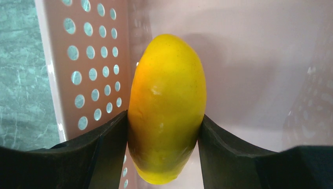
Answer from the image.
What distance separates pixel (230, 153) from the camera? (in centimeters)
About 6.3 centimeters from the camera.
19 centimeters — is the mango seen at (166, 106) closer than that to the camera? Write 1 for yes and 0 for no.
1
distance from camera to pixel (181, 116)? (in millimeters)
Roughly 101 millimeters.
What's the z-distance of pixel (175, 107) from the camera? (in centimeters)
Somewhere near 9.9 centimeters.
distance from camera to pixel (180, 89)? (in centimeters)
The camera is 9.7 centimeters from pixel (180, 89).
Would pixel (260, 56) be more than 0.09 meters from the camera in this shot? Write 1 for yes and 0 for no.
1
